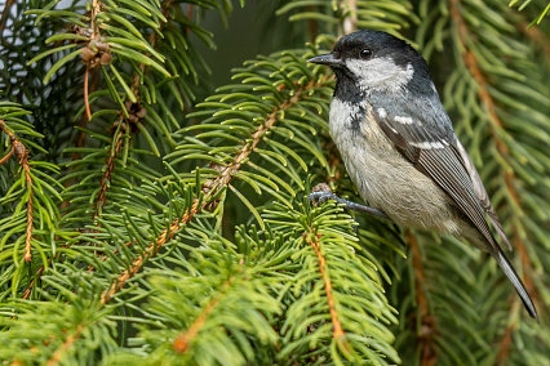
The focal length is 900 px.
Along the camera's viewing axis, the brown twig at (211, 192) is 226 millimeters out.
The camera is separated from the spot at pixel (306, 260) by 201 millimeters.
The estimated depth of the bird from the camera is 288 millimeters.
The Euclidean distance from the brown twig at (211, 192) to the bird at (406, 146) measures 83 millimeters.
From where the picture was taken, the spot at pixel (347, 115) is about 274 millimeters away.
